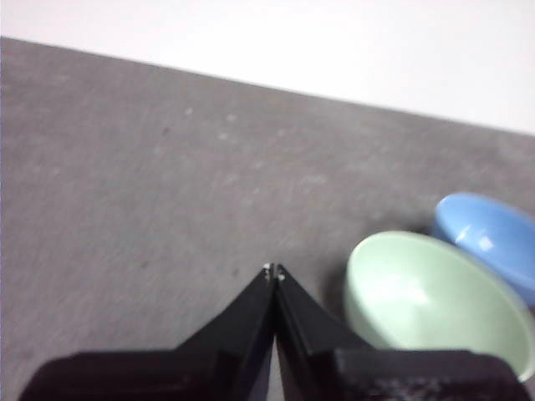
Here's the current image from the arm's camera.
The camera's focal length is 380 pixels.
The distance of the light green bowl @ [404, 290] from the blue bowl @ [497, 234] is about 18.0 centimeters.
